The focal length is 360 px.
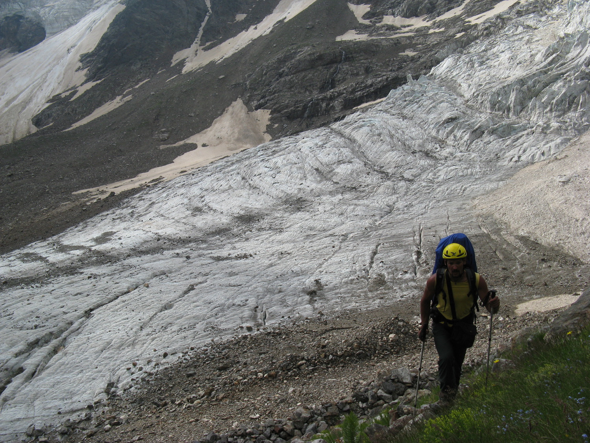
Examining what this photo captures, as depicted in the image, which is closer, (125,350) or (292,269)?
(125,350)

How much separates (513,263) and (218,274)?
12279 mm

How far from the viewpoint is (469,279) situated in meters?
5.16

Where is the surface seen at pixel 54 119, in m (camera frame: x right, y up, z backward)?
(-43.86, 18.54, -65.81)

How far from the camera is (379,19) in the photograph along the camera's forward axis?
69.3 meters

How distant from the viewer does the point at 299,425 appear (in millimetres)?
6918

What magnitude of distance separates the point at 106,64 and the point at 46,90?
43.5ft

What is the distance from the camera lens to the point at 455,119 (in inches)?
1063

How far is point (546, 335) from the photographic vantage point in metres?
5.90

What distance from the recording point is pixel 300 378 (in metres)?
9.26

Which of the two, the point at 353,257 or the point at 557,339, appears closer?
the point at 557,339

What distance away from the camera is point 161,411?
29.7ft

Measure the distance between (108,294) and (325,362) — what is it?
33.5 feet

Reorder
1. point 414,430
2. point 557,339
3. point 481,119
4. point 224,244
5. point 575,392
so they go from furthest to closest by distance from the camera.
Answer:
point 481,119, point 224,244, point 557,339, point 414,430, point 575,392

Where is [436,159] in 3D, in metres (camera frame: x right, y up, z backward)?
(9.68, 4.25, -24.66)

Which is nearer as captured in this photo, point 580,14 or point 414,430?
point 414,430

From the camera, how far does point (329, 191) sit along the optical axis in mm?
23516

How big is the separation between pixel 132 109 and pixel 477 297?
6460cm

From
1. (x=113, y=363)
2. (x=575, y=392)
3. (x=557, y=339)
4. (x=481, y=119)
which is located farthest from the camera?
(x=481, y=119)

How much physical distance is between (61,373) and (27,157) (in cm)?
4627

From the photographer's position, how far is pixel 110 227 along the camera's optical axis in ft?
77.0

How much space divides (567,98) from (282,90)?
39.1m

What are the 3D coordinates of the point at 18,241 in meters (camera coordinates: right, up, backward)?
(-19.28, -1.43, -25.11)
